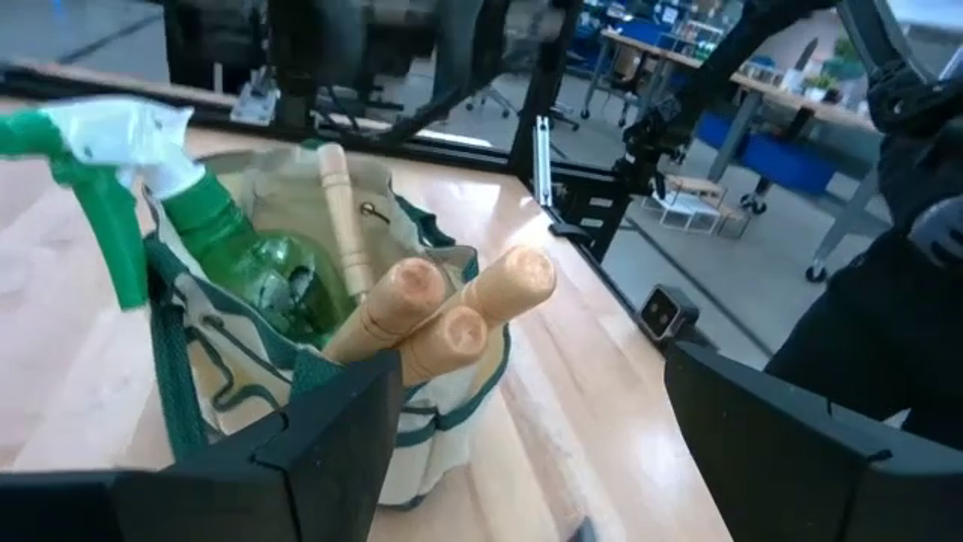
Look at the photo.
To drag the spray bottle near x=226, y=241 toward the centre of the photo, which way should it be pulled, right or left? Answer: Right.
Of right or left, which half of the picture lacks the spray bottle near x=226, y=241? Answer: Right.
